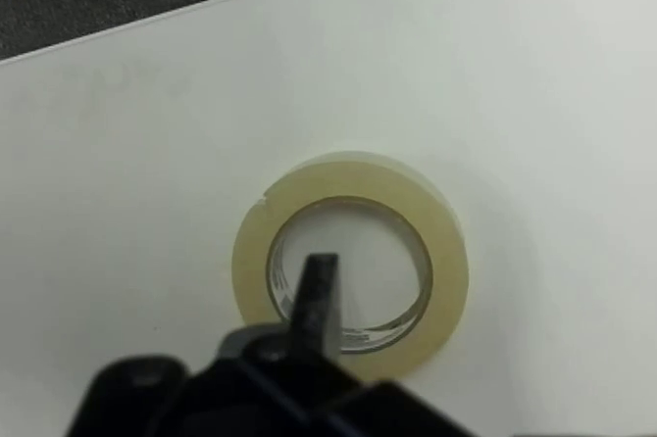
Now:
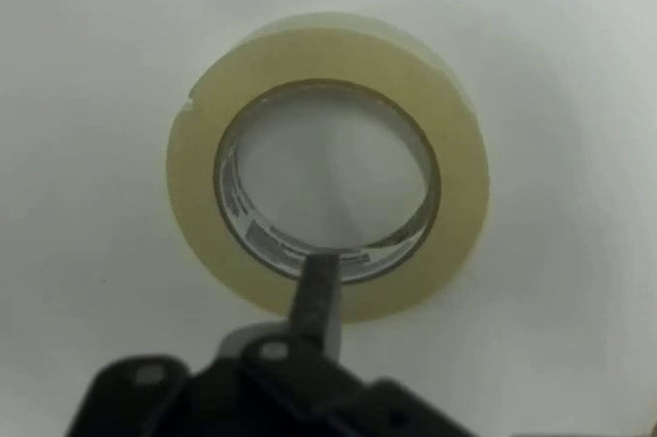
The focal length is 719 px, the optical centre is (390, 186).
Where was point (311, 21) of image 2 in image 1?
[357, 155]
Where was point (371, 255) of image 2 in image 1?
[370, 335]
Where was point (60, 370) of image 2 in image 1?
hidden
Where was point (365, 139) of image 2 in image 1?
[380, 246]
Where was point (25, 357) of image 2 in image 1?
[76, 383]
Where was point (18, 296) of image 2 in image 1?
[85, 330]
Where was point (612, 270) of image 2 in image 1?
[552, 375]
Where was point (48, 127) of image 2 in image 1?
[147, 202]
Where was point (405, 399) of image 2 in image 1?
on the gripper
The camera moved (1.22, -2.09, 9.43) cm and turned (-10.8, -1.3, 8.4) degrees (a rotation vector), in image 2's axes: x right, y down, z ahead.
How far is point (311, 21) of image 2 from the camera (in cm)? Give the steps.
In image 1: (357, 155)
Lens distortion: small
Corrected for the turn = (357, 155) rotated by (10.8, 1.3, -8.4) degrees = (358, 21)
Shift in x = 358 - 311 = 47 px
Pixels from centre = 358 - 390 = -32 px
Depth = (focal length * move right - pixels from centre * move ahead) / shift = (719 * 1.22 - (-32) * 9.43) / 47 = (877.18 - (-301.76)) / 47 = 1178.94 / 47 = 25.1 cm
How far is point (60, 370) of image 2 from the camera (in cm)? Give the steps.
In image 1: hidden, so can't triangulate
Estimated depth ~ 32.9 cm
